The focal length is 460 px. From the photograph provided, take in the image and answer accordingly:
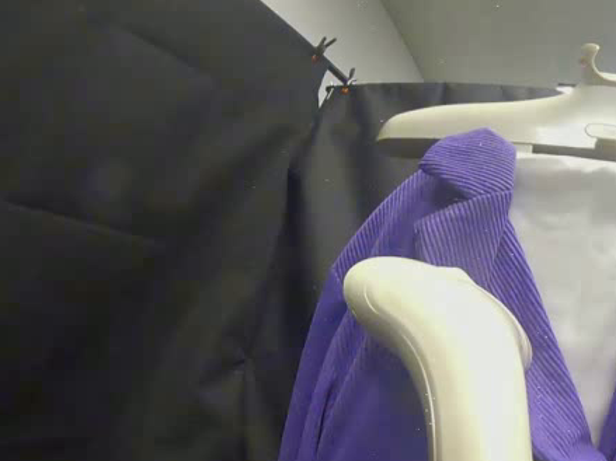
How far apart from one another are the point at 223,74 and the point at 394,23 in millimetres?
2265

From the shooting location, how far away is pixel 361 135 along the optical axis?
3.658 feet

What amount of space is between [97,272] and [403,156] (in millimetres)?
520

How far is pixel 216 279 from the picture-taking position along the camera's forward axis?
868 millimetres

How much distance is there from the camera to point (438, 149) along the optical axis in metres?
0.307

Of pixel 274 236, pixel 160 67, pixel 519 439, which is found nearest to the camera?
pixel 519 439

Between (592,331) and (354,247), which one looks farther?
(354,247)

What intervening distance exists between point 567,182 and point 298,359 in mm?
654

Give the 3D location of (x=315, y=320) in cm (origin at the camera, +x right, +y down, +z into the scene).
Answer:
(0.4, 7.2, 32.4)

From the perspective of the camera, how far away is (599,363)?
0.213 m

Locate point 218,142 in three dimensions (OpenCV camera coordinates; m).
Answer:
(-0.196, -0.211, 0.934)

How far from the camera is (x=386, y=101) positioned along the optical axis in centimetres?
115.2

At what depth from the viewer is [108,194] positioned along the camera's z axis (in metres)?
0.715

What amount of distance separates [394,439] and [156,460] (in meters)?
0.607

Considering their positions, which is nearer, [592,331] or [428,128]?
[592,331]

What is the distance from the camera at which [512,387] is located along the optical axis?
0.388 feet

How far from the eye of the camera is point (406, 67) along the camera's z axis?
289.5cm
